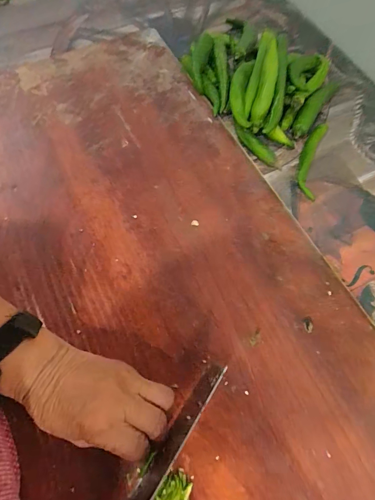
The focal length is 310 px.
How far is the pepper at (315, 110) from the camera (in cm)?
48.8
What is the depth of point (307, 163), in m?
0.45
